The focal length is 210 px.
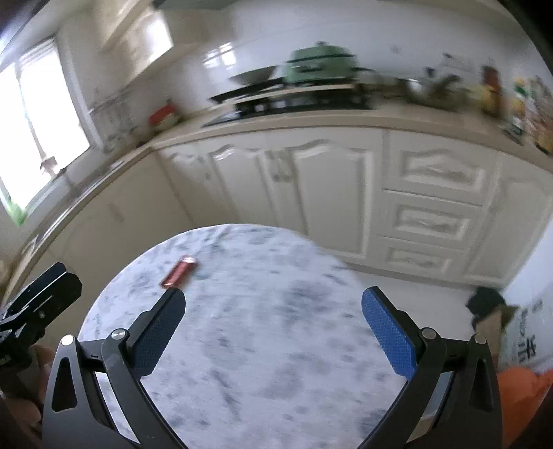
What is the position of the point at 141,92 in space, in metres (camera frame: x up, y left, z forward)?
(1.109, 1.078, 1.266)

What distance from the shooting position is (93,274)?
0.807m

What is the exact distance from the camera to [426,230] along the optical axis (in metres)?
0.643

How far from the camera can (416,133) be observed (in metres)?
0.456

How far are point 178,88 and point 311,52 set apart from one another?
125.7cm

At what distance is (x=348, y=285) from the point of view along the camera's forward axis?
25.2 cm

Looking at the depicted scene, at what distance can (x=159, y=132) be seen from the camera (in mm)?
1429

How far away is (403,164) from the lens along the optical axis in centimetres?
54.0

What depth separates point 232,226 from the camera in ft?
1.298

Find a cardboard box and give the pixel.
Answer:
(494, 325)

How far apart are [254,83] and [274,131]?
27.5cm

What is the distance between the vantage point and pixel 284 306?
253mm

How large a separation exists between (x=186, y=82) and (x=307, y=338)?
171.2 centimetres

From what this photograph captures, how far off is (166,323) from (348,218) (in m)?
0.801

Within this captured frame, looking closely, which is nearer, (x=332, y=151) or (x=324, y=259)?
(x=324, y=259)

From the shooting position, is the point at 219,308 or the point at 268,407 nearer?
the point at 268,407

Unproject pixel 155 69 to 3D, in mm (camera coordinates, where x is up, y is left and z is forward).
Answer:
(1183, 873, 1103)

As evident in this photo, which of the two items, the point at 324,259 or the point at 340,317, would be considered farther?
the point at 324,259

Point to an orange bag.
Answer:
(522, 397)
